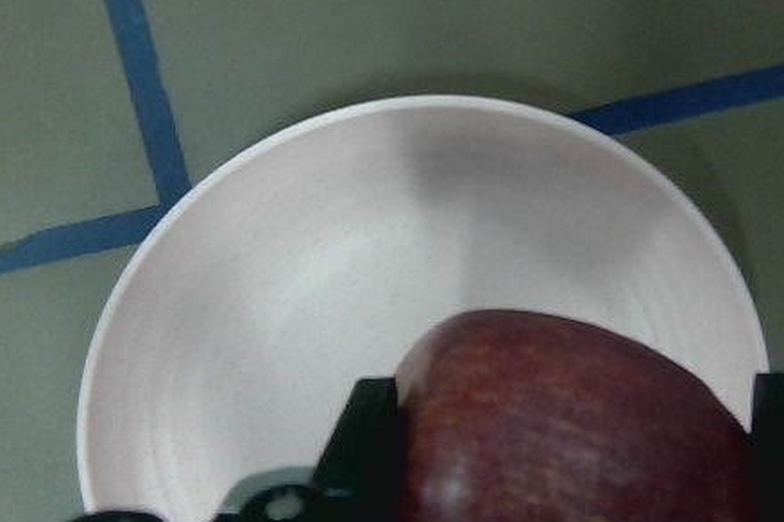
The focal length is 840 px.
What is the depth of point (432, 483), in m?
0.12
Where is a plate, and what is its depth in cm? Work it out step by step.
Location: (385, 217)
Opposite edges: (88, 355), (715, 232)
Span in pixels = √((715 - 88)² + (355 - 232)²) = 639 px
Physical span ≈ 17.3 cm
Depth = focal length × physical span / span in pixels = 840 × 17.3 / 639 = 22.7 cm
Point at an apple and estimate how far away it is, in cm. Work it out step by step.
Location: (580, 506)
Opposite edges: (405, 477), (752, 477)
Span in pixels = 752 - 405 = 347 px
Physical span ≈ 4.8 cm
Depth = focal length × physical span / span in pixels = 840 × 4.8 / 347 = 11.6 cm
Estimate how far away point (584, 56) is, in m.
0.25
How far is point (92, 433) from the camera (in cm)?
22.8
